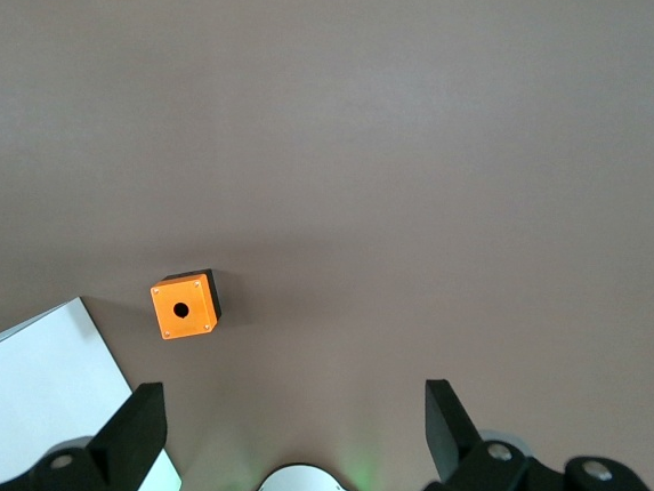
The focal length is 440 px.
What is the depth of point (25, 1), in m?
0.612
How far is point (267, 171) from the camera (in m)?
0.645
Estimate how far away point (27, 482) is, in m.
0.101
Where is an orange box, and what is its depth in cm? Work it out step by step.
Position in the image: (183, 298)
Edge pixels: (155, 310), (217, 298)
Size in pixels = √((217 - 155)² + (310 - 298)²) = 63 px
Real size ≈ 8.6 cm
Depth = focal length × real size / size in pixels = 440 × 8.6 / 63 = 60.1 cm
